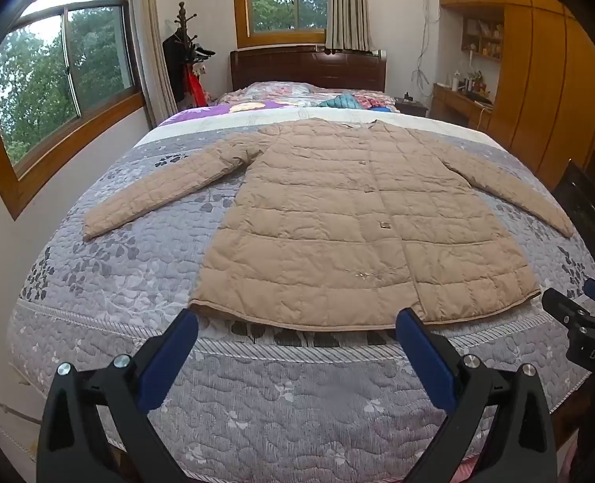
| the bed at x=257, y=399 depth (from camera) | 18.4 cm |
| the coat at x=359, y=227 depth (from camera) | 30.7 cm |
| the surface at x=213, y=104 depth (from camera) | 213.4 cm |
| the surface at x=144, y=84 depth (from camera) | 132.0 cm |
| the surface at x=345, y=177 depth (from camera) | 39.2 cm |
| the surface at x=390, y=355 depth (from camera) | 20.8 cm |
